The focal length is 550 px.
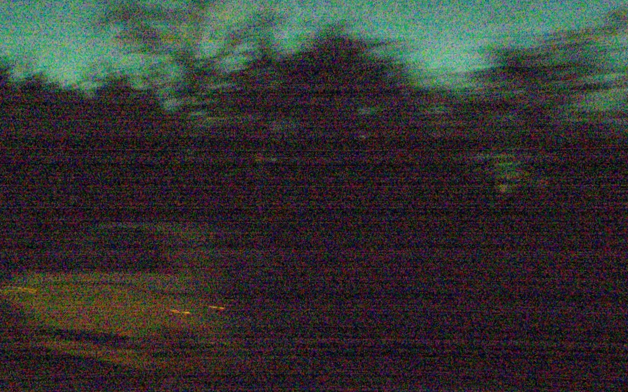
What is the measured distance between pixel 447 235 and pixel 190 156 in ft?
14.2

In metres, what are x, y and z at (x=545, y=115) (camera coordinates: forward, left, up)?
(7.36, -3.07, 1.03)

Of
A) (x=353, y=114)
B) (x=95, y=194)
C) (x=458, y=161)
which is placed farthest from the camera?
(x=95, y=194)

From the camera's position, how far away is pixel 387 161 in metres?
8.78

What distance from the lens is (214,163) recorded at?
891cm

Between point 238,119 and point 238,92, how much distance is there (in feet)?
1.37

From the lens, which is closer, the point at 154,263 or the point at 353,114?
the point at 154,263

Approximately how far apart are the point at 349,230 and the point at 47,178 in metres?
7.81

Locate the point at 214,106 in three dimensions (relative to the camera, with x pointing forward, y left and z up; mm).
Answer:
(9109, 1666, 1433)

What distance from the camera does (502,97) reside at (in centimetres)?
982

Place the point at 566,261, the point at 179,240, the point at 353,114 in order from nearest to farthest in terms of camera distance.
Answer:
the point at 179,240 → the point at 566,261 → the point at 353,114

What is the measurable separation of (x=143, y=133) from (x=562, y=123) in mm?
7120

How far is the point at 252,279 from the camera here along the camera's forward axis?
4.92 metres

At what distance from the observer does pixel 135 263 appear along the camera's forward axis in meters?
5.19

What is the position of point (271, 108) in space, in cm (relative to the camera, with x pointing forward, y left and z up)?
(851, 66, 131)

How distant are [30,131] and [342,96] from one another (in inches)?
268

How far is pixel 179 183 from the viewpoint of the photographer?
10158mm

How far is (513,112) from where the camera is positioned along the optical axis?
8.81 metres

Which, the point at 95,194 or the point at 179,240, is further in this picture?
the point at 95,194

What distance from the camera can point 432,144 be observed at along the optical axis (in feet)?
25.8

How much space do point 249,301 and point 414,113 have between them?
16.4 ft

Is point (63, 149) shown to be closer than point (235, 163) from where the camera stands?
No

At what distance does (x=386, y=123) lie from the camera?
9260mm
